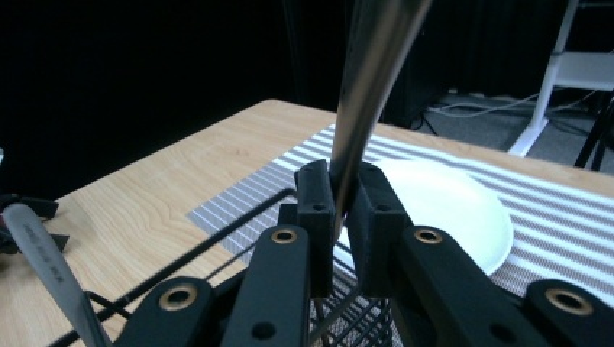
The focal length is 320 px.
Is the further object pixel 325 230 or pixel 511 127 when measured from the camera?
pixel 511 127

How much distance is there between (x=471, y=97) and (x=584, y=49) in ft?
2.02

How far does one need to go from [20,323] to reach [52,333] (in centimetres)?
4.3

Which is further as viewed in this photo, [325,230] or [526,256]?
[526,256]

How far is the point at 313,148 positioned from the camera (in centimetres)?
50.6

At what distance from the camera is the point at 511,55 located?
68.80 inches

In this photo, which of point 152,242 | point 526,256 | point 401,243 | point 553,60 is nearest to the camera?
point 401,243

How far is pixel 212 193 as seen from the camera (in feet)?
1.43

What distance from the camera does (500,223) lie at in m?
0.31

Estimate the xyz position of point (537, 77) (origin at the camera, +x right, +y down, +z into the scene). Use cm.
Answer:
(127.1, -52.8, 171.4)

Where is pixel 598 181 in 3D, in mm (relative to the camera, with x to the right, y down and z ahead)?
(338, 10, 361)

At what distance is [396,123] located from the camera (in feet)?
5.49

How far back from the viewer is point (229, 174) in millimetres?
474

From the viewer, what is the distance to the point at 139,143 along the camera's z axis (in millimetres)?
1103

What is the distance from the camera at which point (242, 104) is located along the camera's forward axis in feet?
4.67

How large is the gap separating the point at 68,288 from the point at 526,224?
1.233 ft

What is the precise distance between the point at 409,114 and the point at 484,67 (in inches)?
25.58
